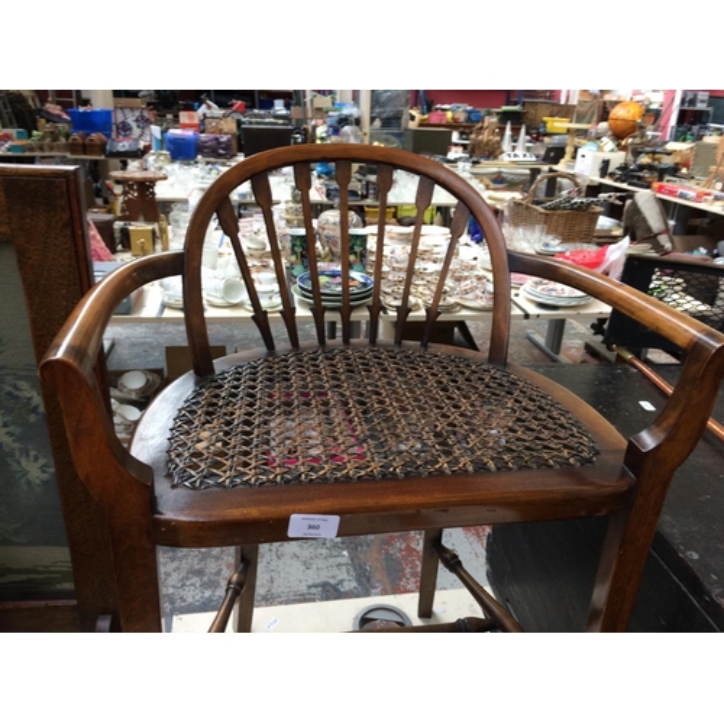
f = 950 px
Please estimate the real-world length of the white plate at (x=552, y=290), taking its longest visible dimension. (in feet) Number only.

0.9

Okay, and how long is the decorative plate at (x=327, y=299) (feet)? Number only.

0.9

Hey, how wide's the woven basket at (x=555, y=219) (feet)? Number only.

1.3

